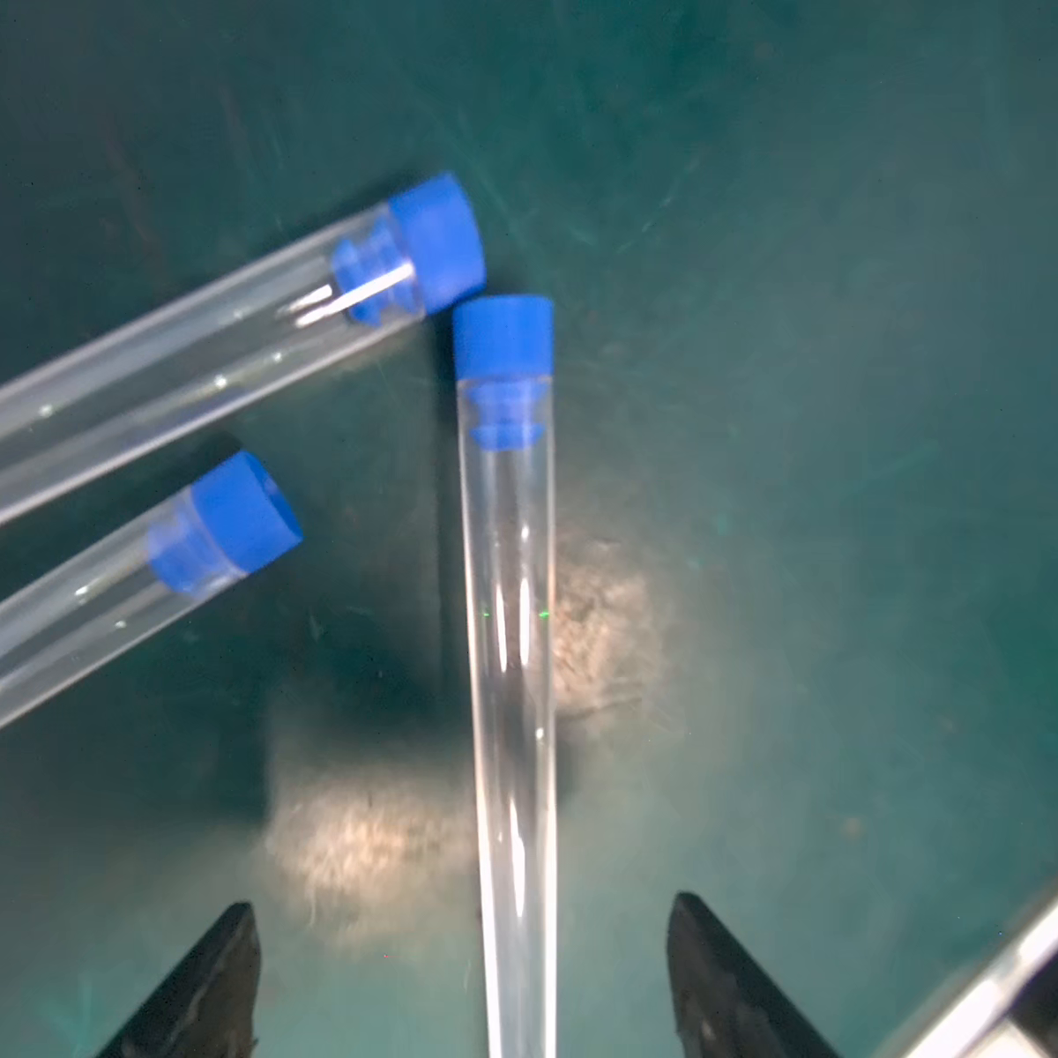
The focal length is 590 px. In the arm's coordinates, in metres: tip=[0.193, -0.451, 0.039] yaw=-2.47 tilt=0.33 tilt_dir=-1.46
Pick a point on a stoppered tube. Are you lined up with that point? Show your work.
Stoppered tube: pixel (509, 687)
Spot straight below the gripper: (443, 798)
Error right in the picture ≈ 0.012 m
Error up in the picture ≈ 0.022 m
Picture right, in the arm's axes = (cos(yaw), sin(yaw)) = (cos(-2.47), sin(-2.47)) = (-0.783, -0.622)
Picture up, in the arm's axes = (-sin(yaw), cos(yaw)) = (0.622, -0.783)
Move = error right × picture right + error up × picture up = 0.012 × (-0.783, -0.622) + 0.022 × (0.622, -0.783) = (0.004, -0.025) m
Target = tip + move = (0.193, -0.451) + (0.004, -0.025) = (0.197, -0.476) m
Length of the move = √(0.004² + (-0.025)²) = 0.025 m
Lined up (within 0.02 m)? 0.025 ≥ 0.02, so no
